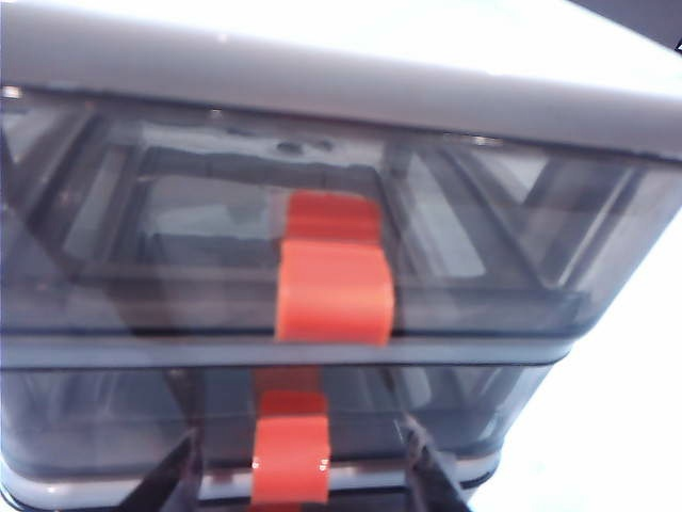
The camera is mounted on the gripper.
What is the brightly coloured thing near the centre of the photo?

An orange-red tab or clip

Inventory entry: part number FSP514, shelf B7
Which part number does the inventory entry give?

FSP514

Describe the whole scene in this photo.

A close, slightly blurry view shows see-through grey plastic containers or drawers stacked one above another, with pale rims. Orange-red tabs stick out at the front, one above the other. The background on the right is bright white, and dark gripper fingers show at the bottom edge.

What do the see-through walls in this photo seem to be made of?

Clear, smoky plastic

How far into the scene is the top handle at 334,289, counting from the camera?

0.094 m

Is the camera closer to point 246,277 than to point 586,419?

yep

